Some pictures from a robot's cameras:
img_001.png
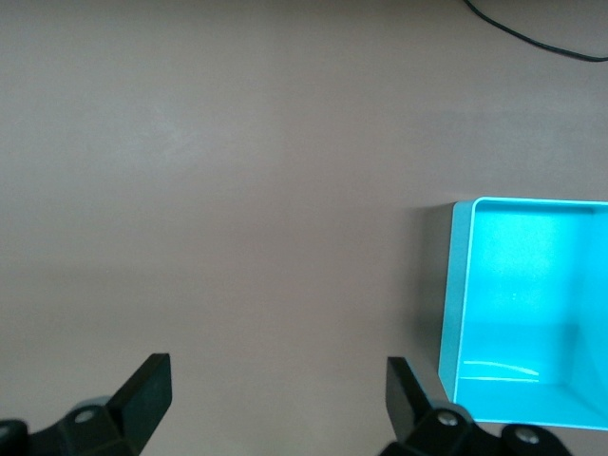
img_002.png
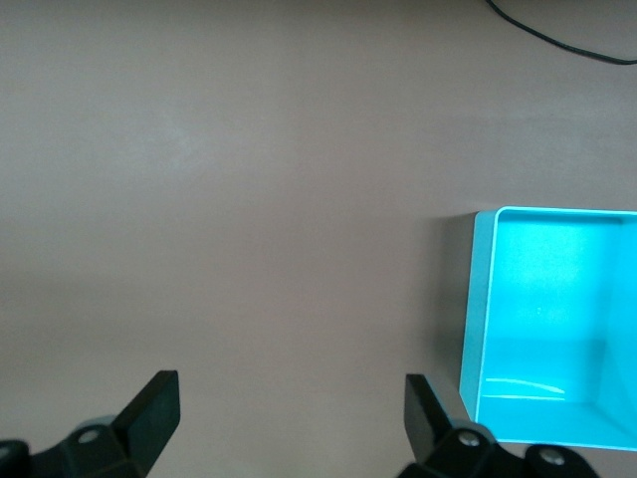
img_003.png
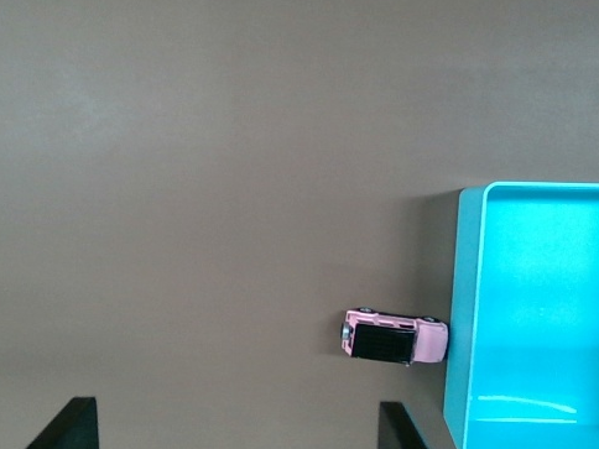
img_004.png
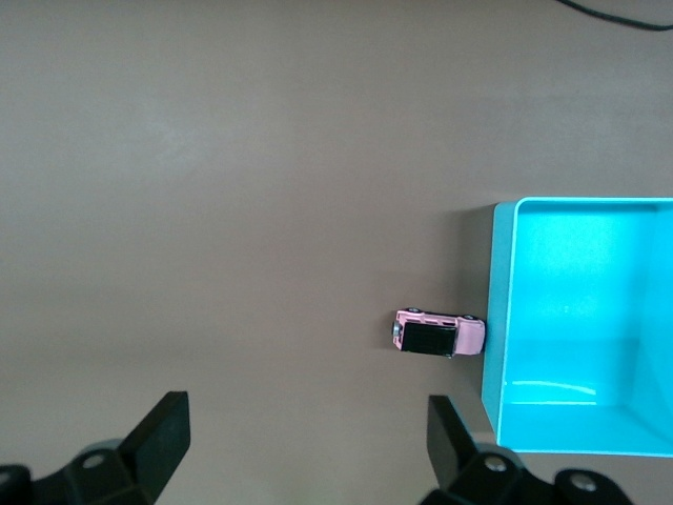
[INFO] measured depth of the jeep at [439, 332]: 54.2cm
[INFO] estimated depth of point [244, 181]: 56.5cm
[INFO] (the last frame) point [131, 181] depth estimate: 57.1cm
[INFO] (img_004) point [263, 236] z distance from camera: 57.8cm
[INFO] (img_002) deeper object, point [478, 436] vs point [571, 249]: point [571, 249]
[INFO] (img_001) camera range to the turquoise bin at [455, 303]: 55.0cm
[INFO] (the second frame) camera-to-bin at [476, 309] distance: 55.7cm
